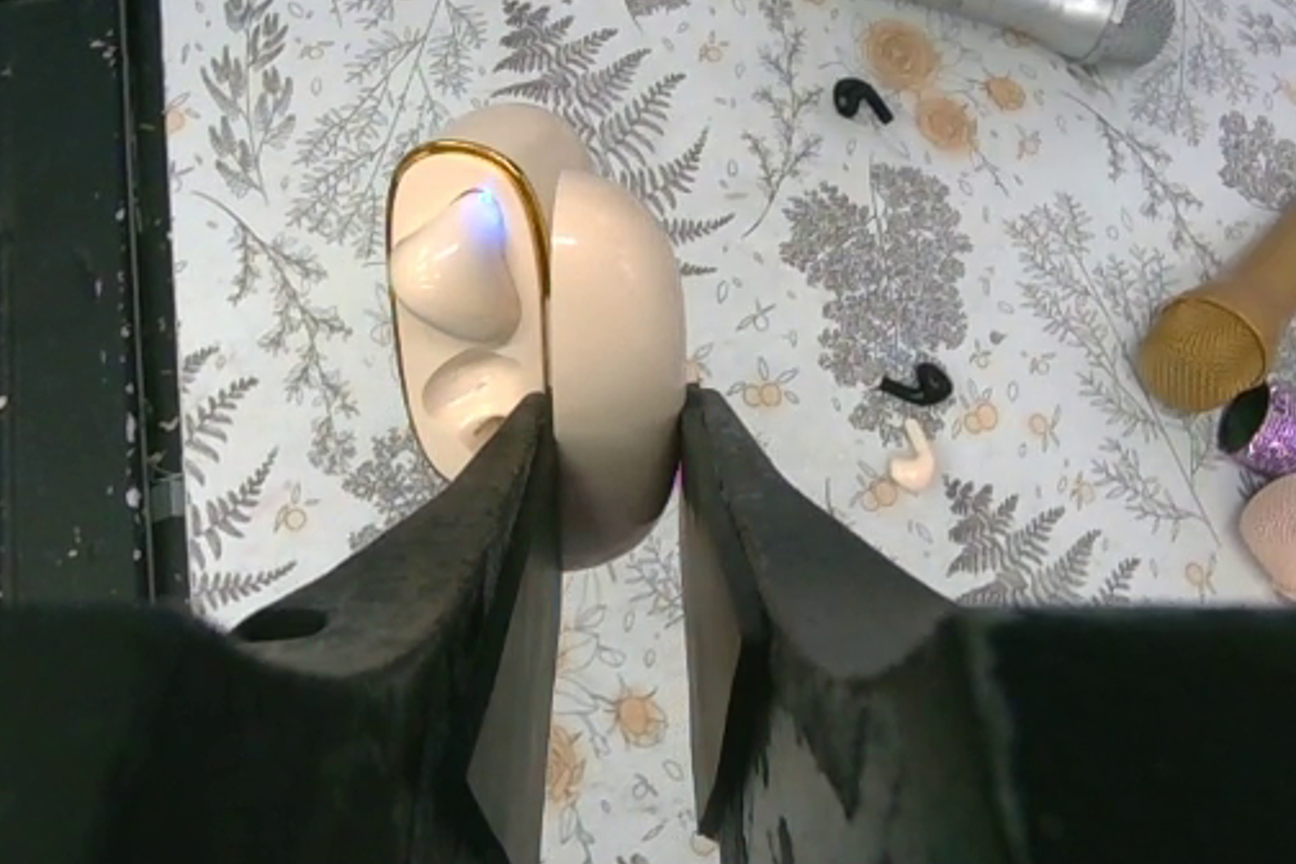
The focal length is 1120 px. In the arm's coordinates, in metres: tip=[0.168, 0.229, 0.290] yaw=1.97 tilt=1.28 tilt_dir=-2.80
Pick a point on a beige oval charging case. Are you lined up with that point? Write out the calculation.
Beige oval charging case: at (536, 279)
Where the gripper would land if it went straight down: (619, 414)
Gap right in the picture ≈ -0.013 m
Gap up in the picture ≈ 0.012 m
Picture right, in the arm's axes = (cos(yaw), sin(yaw)) = (cos(1.97), sin(1.97)) = (-0.389, 0.921)
Picture up, in the arm's axes = (-sin(yaw), cos(yaw)) = (-0.921, -0.389)
Move = gap right × picture right + gap up × picture up = -0.013 × (-0.389, 0.921) + 0.012 × (-0.921, -0.389) = (-0.006, -0.017) m
Goal = tip + move = (0.168, 0.229) + (-0.006, -0.017) = (0.162, 0.212) m
Distance to move = √((-0.006)² + (-0.017)²) = 0.018 m
Lined up (within 0.02 m)? 0.018 < 0.02, so yes
